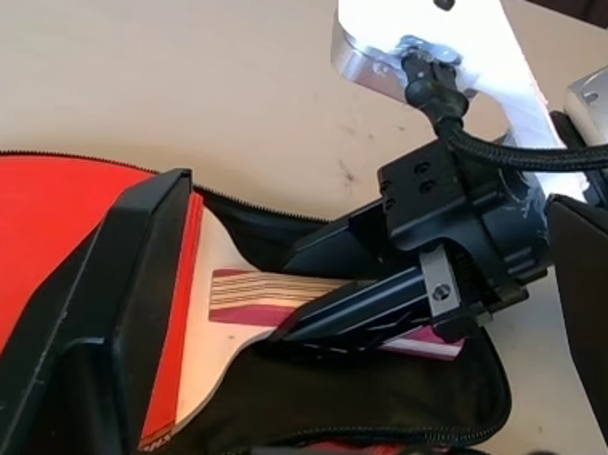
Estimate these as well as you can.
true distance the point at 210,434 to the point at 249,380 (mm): 27
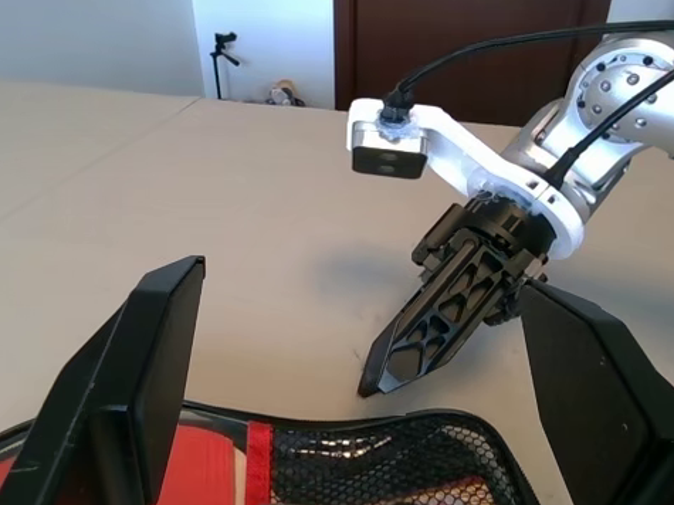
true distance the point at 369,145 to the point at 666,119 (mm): 149
